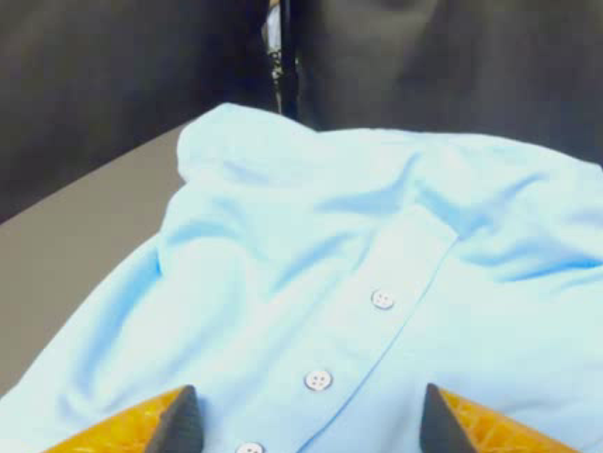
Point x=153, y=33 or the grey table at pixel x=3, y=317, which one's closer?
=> The grey table at pixel x=3, y=317.
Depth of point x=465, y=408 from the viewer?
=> 12 cm.
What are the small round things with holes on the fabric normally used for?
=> Fastening clothing.
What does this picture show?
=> A crumpled piece of buttoned clothing lies on a flat surface in front of a dark backdrop, with the two orange and dark tips of a gripper at the bottom edge.
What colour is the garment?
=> The garment is light blue.
